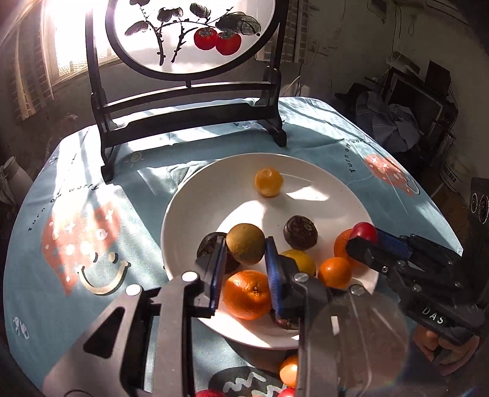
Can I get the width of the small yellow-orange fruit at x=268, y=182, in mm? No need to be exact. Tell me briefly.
39 millimeters or so.

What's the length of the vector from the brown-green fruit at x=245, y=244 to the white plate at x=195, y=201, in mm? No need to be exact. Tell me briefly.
roughly 130 millimeters

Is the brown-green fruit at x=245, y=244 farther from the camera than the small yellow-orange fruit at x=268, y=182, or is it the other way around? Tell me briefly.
The small yellow-orange fruit, by depth.

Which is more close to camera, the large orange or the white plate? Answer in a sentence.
The large orange is closest.

